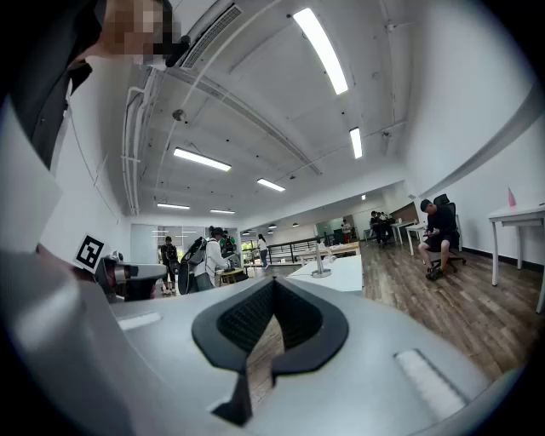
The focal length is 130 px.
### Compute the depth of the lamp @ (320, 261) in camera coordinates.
About 0.91m.

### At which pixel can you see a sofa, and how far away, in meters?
I don't see any sofa in this image.

